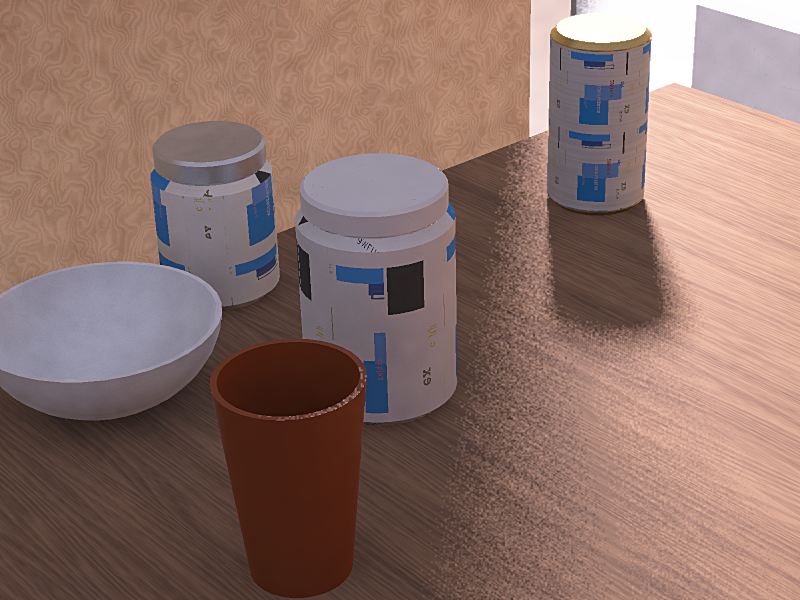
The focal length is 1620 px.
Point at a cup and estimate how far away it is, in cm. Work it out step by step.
Position in the image: (293, 459)
Edges: (228, 468), (359, 468)
Apparent size = 359 - 228 = 131 px
Actual size ≈ 5.8 cm
Distance = focal length × actual size / apparent size = 1620 × 5.8 / 131 = 71.7 cm
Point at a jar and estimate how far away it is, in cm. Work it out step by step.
Position in the image: (217, 208)
Edges: (205, 121), (226, 309)
Apparent size = √((226 - 205)² + (309 - 121)²) = 189 px
Actual size ≈ 11.5 cm
Distance = focal length × actual size / apparent size = 1620 × 11.5 / 189 = 98.6 cm
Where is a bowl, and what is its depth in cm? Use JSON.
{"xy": [105, 338], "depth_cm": 94.1}
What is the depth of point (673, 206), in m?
1.098
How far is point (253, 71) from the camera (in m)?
1.242
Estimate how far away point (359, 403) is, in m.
0.705
